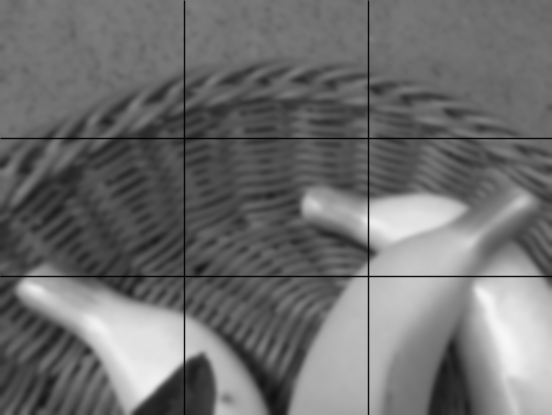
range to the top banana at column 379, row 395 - 158 mm
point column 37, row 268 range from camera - 193 mm
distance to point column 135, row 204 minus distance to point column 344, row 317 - 41 mm
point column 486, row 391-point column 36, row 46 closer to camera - point column 486, row 391
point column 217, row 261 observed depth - 234 mm
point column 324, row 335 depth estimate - 175 mm
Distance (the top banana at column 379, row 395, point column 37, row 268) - 110 mm
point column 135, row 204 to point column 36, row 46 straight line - 111 mm
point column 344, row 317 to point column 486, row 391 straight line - 62 mm
